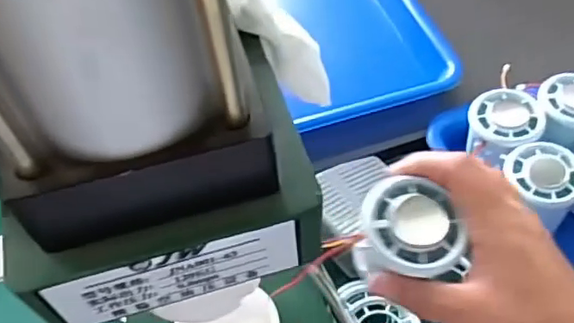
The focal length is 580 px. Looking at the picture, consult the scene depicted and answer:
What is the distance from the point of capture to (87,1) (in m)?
0.135

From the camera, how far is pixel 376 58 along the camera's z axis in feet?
2.278

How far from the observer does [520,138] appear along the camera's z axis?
0.434 m

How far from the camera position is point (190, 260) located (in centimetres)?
17.9

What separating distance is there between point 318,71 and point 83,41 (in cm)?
14.0

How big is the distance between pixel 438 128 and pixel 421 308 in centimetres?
23.3

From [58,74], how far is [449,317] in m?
0.214

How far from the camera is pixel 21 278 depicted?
0.549ft

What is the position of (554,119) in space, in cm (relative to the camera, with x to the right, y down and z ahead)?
(20.9, -3.2, 44.5)

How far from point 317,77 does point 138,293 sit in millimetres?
129

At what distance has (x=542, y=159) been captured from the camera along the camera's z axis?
41.6cm

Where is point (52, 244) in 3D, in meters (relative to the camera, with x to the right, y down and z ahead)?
(-0.067, 0.025, 0.172)

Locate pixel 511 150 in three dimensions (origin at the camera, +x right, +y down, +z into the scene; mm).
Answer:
(169, -7, 429)

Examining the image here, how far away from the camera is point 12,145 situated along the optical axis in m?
0.147

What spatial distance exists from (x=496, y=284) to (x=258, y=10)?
0.549 ft

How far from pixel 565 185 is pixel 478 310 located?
6.98 inches

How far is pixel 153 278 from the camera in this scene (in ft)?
0.587

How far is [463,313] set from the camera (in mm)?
275
